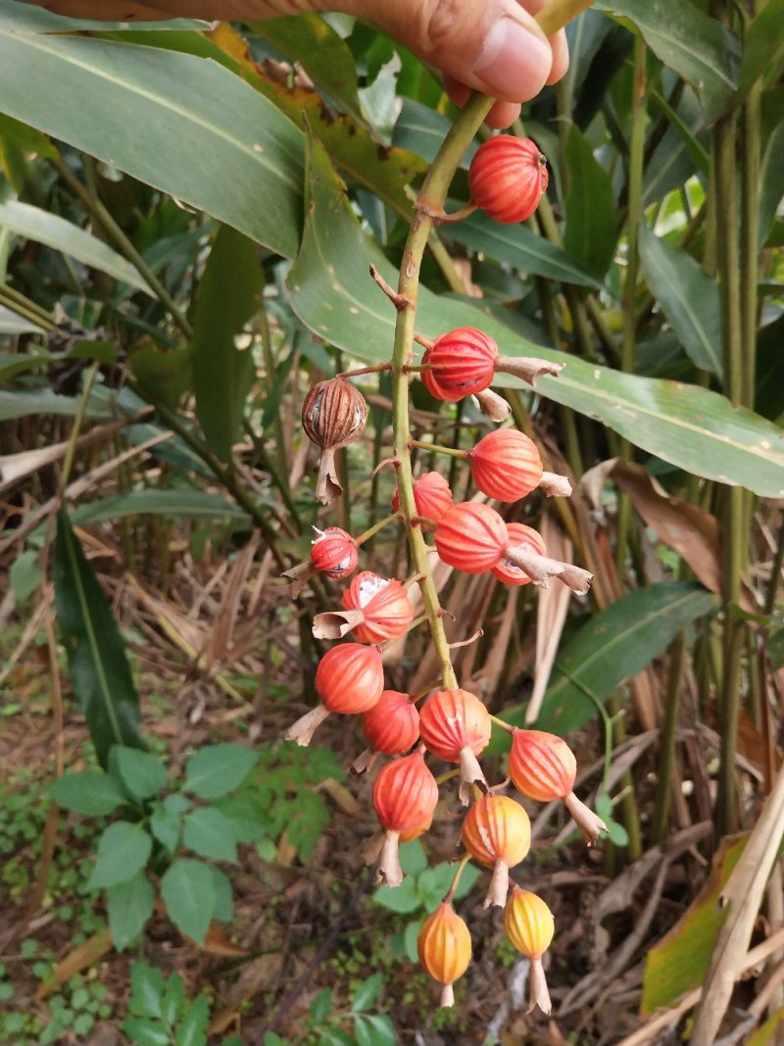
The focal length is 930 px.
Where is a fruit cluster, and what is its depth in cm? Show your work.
Pixel: (393, 620)
Endpoints: (450, 1002), (481, 149)
Apparent size = √((481 - 450)² + (1002 - 149)²) = 854 px
Actual size ≈ 19.5 cm
Depth = focal length × actual size / apparent size = 930 × 19.5 / 854 = 21.2 cm
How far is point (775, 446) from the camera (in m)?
0.299
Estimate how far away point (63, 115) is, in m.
0.248
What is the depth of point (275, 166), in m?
0.278
